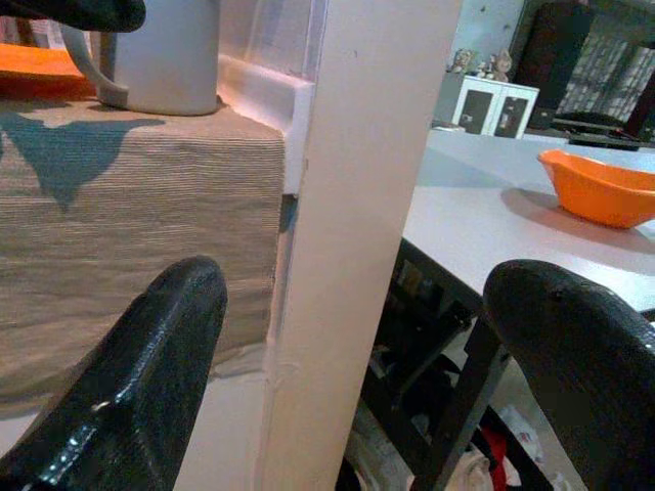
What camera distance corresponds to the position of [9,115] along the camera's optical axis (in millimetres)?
194

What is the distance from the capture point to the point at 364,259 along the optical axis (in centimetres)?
32.7

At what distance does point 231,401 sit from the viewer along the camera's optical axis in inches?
13.72

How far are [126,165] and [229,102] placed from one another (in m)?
0.14

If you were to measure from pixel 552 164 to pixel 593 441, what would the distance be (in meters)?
0.53

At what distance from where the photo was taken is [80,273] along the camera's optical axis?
227 mm

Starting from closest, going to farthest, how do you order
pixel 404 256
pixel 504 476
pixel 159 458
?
pixel 159 458 < pixel 404 256 < pixel 504 476

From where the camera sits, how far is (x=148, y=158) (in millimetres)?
214

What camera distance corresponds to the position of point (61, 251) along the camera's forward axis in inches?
8.51

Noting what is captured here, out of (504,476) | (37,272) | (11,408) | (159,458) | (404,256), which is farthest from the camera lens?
(504,476)

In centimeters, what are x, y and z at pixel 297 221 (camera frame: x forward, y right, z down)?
(28.1, -2.2, -1.3)

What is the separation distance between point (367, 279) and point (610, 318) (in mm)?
273

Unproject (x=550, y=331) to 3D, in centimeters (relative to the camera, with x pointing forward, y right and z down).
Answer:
(7.9, 4.2, 1.8)

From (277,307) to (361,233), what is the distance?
0.276 feet

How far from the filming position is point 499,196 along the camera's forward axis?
20.94 inches

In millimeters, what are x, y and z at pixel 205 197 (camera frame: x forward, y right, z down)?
(237, -71, -24)

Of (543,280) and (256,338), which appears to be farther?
(256,338)

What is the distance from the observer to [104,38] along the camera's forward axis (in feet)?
0.75

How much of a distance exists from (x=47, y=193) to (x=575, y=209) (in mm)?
567

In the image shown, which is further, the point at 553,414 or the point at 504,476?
the point at 504,476

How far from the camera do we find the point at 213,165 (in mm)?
230

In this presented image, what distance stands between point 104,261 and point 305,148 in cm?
13.3
